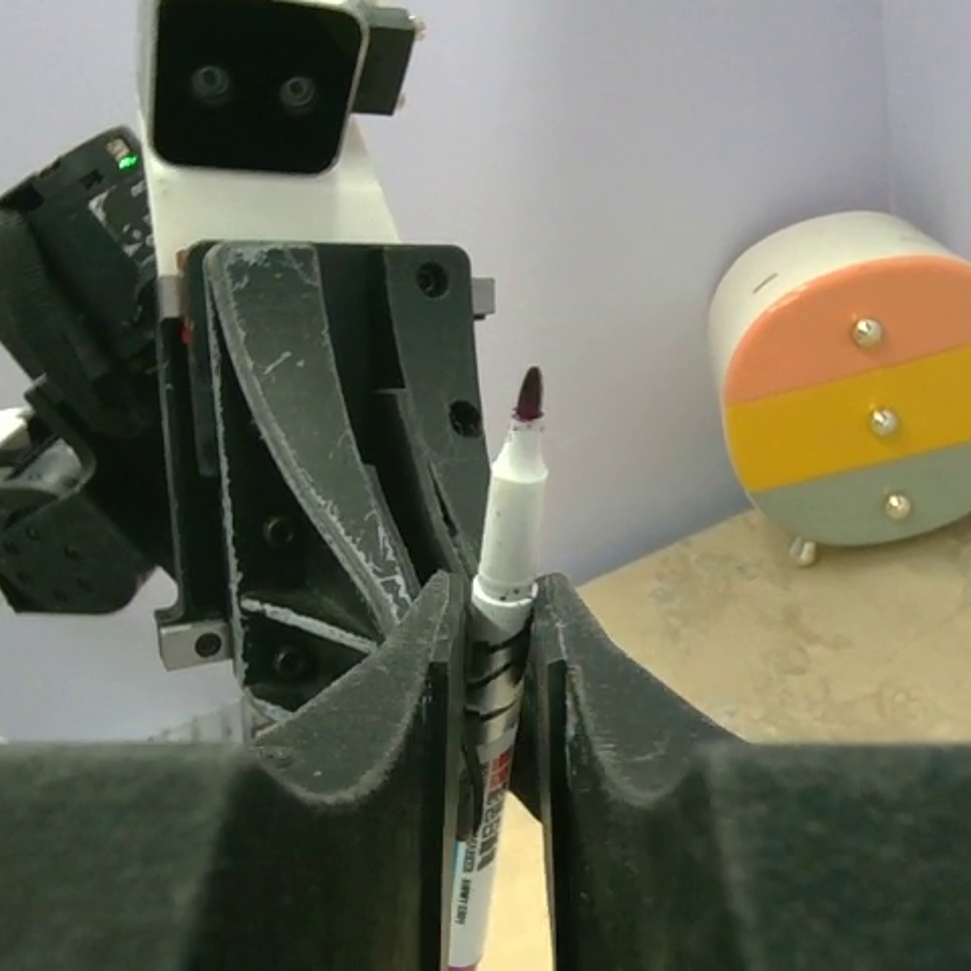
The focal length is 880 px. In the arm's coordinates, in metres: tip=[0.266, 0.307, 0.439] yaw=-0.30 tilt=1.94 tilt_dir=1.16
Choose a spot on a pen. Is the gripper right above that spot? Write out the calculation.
Pen: pixel (516, 496)
Where the gripper would land: below the image
Error right in the image ≈ 0.010 m
Error up in the image ≈ -0.017 m (as if seen from straight overhead; perspective puts the point's pixel above the landing spot)
Image right, in the arm's axes = (cos(yaw), sin(yaw)) = (cos(-0.30), sin(-0.30)) = (0.955, -0.296)
Image up, in the arm's axes = (-sin(yaw), cos(yaw)) = (0.296, 0.955)
Move = error right × image right + error up × image up = 0.010 × (0.955, -0.296) + (-0.017) × (0.296, 0.955) = (0.005, -0.019) m
Goal = tip + move = (0.266, 0.307) + (0.005, -0.019) = (0.271, 0.288) m
Length of the move = √(0.005² + (-0.019)²) = 0.01965 m
Lined up (within 0.02 m)? 0.01965 < 0.02, so yes
